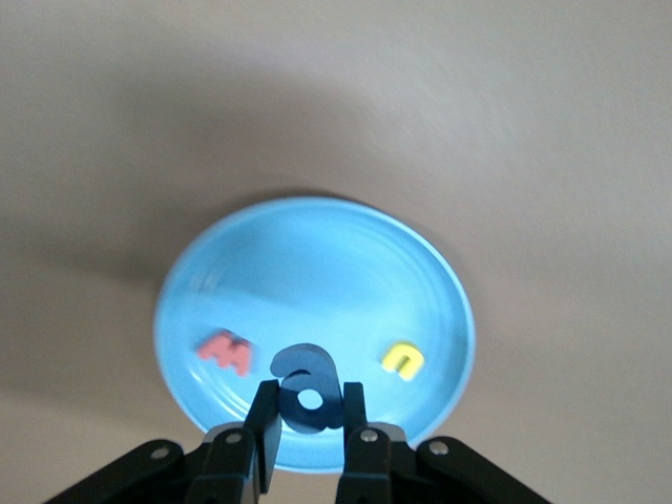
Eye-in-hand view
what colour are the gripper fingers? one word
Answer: black
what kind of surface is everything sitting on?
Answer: plain beige-grey surface
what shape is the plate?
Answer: round
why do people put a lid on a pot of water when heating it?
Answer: so it boils faster
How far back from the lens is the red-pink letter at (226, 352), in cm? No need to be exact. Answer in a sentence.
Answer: It's roughly 27 cm from the lens.
